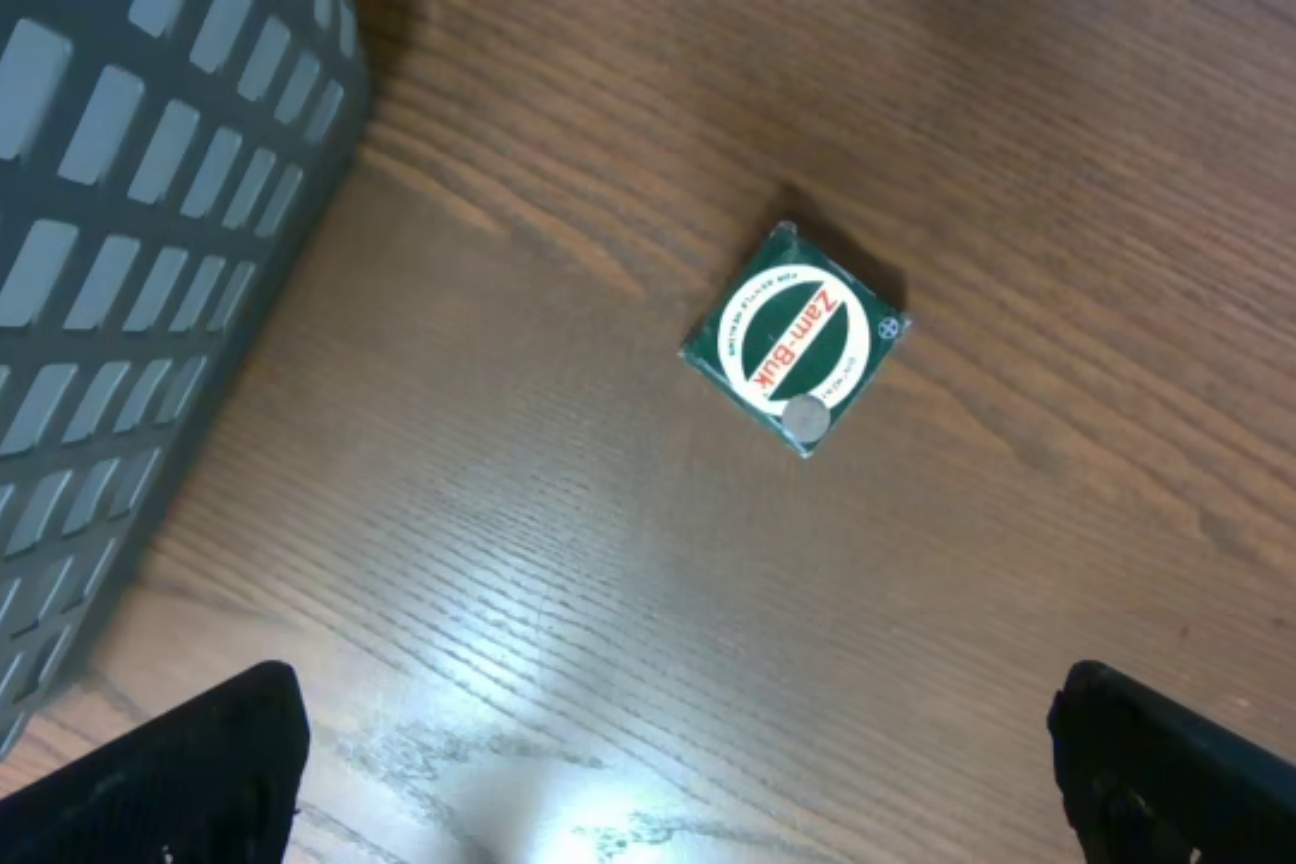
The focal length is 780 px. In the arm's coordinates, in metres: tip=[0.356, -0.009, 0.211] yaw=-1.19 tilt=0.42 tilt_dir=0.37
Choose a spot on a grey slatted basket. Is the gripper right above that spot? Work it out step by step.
Grey slatted basket: pixel (128, 130)
Spot straight below the gripper: (662, 499)
Error right in the image: about -0.124 m
Error up in the image: about 0.099 m
Image right, in the arm's axes = (cos(yaw), sin(yaw)) = (cos(-1.19), sin(-1.19)) = (0.372, -0.928)
Image up, in the arm's axes = (-sin(yaw), cos(yaw)) = (0.928, 0.372)
Move = error right * image right + error up * image up = -0.124 * (0.372, -0.928) + 0.099 * (0.928, 0.372) = (0.046, 0.152) m
Target = tip + move = (0.356, -0.009) + (0.046, 0.152) = (0.402, 0.143) m
Distance to move = sqrt(0.046^2 + 0.152^2) = 0.159 m
Lined up (within 0.02 m)? 0.159 >= 0.02, so no
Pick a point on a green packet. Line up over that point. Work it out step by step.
Green packet: pixel (790, 346)
Spot straight below the gripper: (662, 499)
Error right in the image: about 0.047 m
Error up in the image: about 0.060 m
Image right, in the arm's axes = (cos(yaw), sin(yaw)) = (cos(-1.19), sin(-1.19)) = (0.372, -0.928)
Image up, in the arm's axes = (-sin(yaw), cos(yaw)) = (0.928, 0.372)
Move = error right * image right + error up * image up = 0.047 * (0.372, -0.928) + 0.060 * (0.928, 0.372) = (0.073, -0.021) m
Target = tip + move = (0.356, -0.009) + (0.073, -0.021) = (0.429, -0.030) m
Distance to move = sqrt(0.073^2 + (-0.021)^2) = 0.076 m
Lined up already (within 0.02 m)? 0.076 >= 0.02, so no
